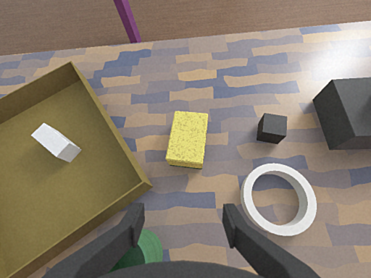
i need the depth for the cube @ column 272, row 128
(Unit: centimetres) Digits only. 28
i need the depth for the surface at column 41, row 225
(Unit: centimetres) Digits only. 29
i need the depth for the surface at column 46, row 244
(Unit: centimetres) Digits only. 28
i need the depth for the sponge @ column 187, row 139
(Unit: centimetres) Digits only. 29
